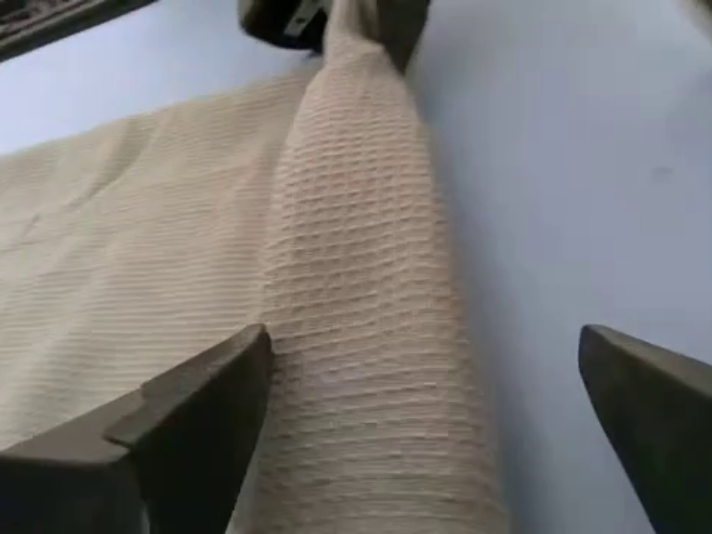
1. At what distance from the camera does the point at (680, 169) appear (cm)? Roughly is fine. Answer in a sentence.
The point at (680, 169) has a depth from the camera of 15 centimeters.
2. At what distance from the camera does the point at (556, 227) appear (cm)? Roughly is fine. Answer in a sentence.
The point at (556, 227) has a depth from the camera of 15 centimeters.
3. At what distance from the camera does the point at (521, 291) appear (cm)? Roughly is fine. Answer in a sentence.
The point at (521, 291) has a depth from the camera of 14 centimeters.
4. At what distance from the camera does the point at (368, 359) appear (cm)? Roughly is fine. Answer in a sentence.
The point at (368, 359) has a depth from the camera of 11 centimeters.
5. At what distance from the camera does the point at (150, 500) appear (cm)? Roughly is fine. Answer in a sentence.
The point at (150, 500) has a depth from the camera of 6 centimeters.
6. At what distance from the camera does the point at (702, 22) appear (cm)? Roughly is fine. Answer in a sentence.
The point at (702, 22) has a depth from the camera of 19 centimeters.
